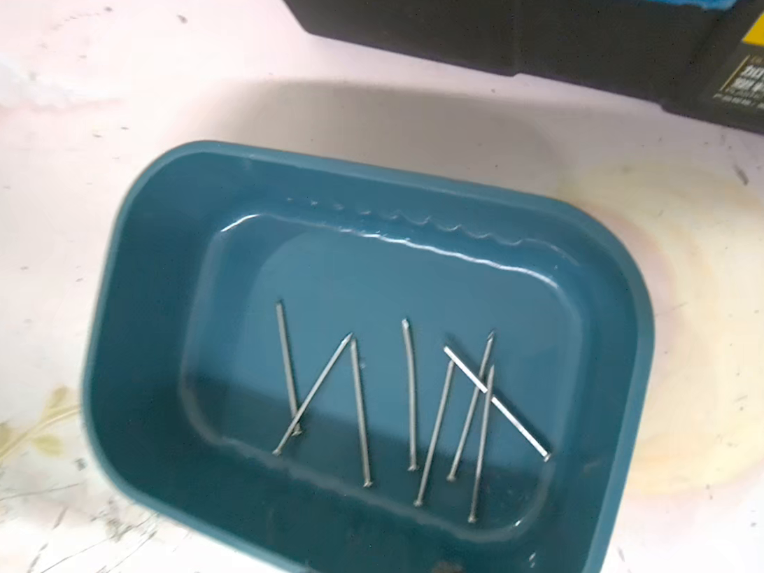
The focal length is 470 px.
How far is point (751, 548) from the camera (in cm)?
21.3
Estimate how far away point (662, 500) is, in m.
0.223
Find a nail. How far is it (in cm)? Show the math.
Location: (450, 362)
Endpoints: (418, 506), (451, 362)
Apparent size = sqrt((451 - 418)^2 + (506 - 362)^2) = 148 px
True size ≈ 7.3 cm
Depth = focal length * true size / apparent size = 470 * 7.3 / 148 = 23.2 cm
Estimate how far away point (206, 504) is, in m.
0.229
